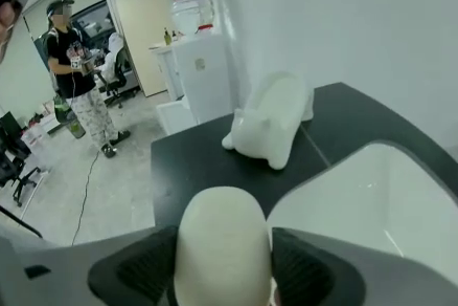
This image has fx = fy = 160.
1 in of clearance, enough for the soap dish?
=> nope
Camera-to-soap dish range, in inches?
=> 6.8 in
